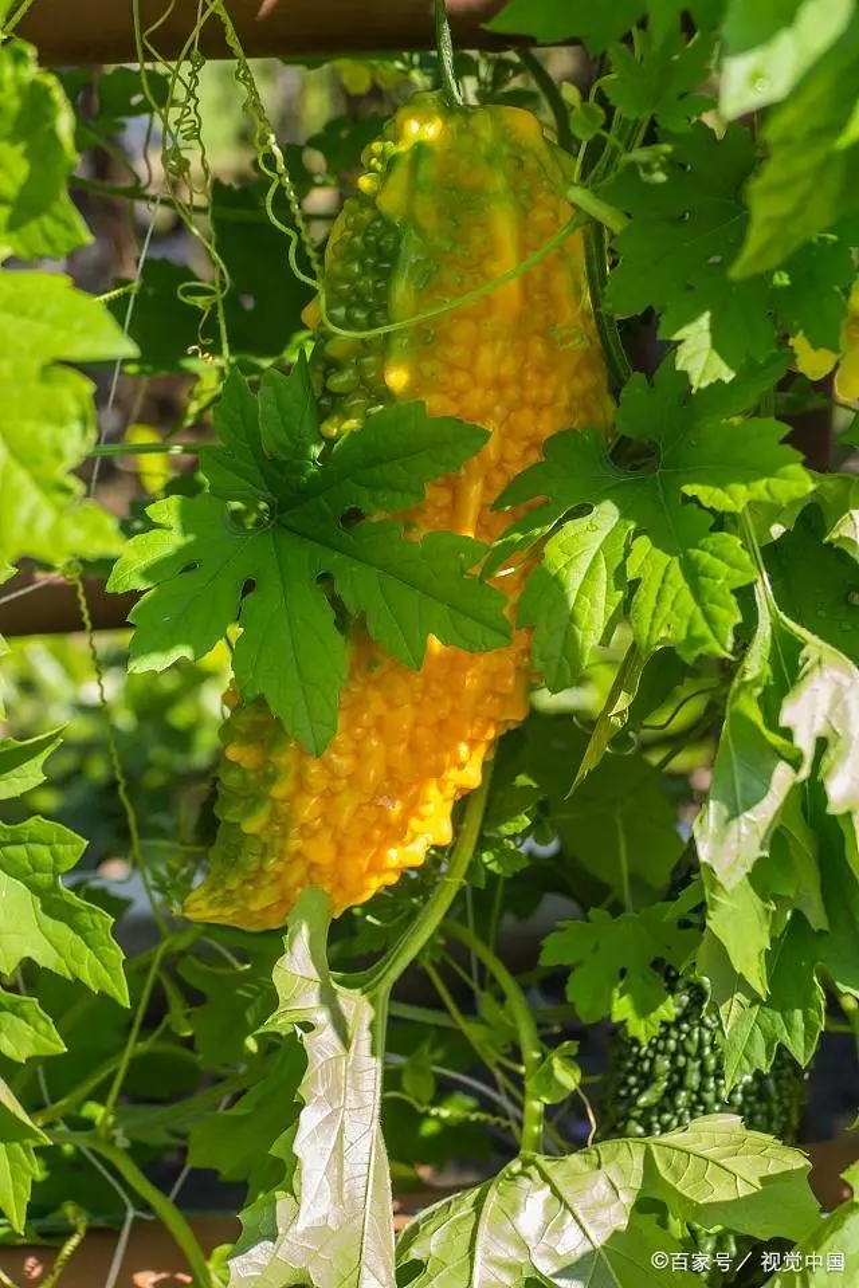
[request] Before I pick it up, is the green leaf at 305,550 wider than 4 centimetres?
[reply] Yes
[request] In the real world, how wide is the green stem at 432,904 (cm)? Tell me briefly.
[reply] Something like 0.6 centimetres.
[request] Depth reading at the green stem at 432,904 (cm)? Tell me briefly.
[reply] Looks like 53.7 centimetres.
[request] How far into the scene is the vine stem at 113,745, counting from the camera (cm)? Tell me briefly.
[reply] It's roughly 59.4 centimetres from the lens.
[request] what is distance of the ripe yellow bitter gourd at 461,370 to the camera
Report lengths in cm. Tell me briefly.
[reply] The ripe yellow bitter gourd at 461,370 sits about 49.3 centimetres away.
